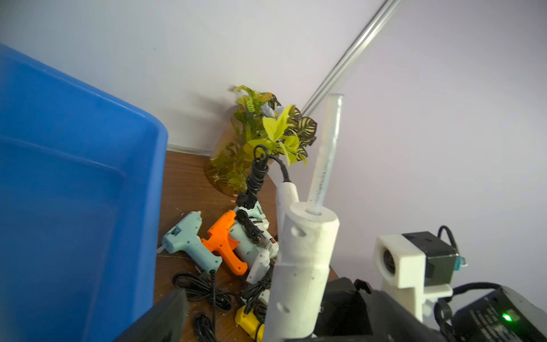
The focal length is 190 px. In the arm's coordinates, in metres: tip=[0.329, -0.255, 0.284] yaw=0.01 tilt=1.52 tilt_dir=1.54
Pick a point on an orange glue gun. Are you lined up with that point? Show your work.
Orange glue gun: at (221, 244)
Going straight down, the gripper lands: below the picture
Offset right in the picture ≈ 0.037 m
Offset up in the picture ≈ 0.227 m
Picture right, in the arm's axes = (cos(yaw), sin(yaw)) = (cos(0.01), sin(0.01)) = (1.000, 0.010)
Picture up, in the arm's axes = (-sin(yaw), cos(yaw)) = (-0.010, 1.000)
Move = offset right × picture right + offset up × picture up = 0.037 × (1.000, 0.010) + 0.227 × (-0.010, 1.000) = (0.035, 0.227) m
New position = tip + move = (0.329, -0.255) + (0.035, 0.227) = (0.364, -0.028) m
Length of the move = √(0.035² + 0.227²) = 0.230 m
Lined up (within 0.02 m)? 0.230 ≥ 0.02, so no
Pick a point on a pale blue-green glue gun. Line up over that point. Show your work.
Pale blue-green glue gun: at (181, 239)
Going straight down, the gripper lands: below the picture
Offset right in the picture ≈ -0.036 m
Offset up in the picture ≈ 0.195 m
Picture right, in the arm's axes = (cos(yaw), sin(yaw)) = (cos(0.01), sin(0.01)) = (1.000, 0.010)
Picture up, in the arm's axes = (-sin(yaw), cos(yaw)) = (-0.010, 1.000)
Move = offset right × picture right + offset up × picture up = -0.036 × (1.000, 0.010) + 0.195 × (-0.010, 1.000) = (-0.038, 0.195) m
New position = tip + move = (0.329, -0.255) + (-0.038, 0.195) = (0.291, -0.060) m
Length of the move = √((-0.038)² + 0.195²) = 0.199 m
Lined up already (within 0.02 m)? 0.199 ≥ 0.02, so no
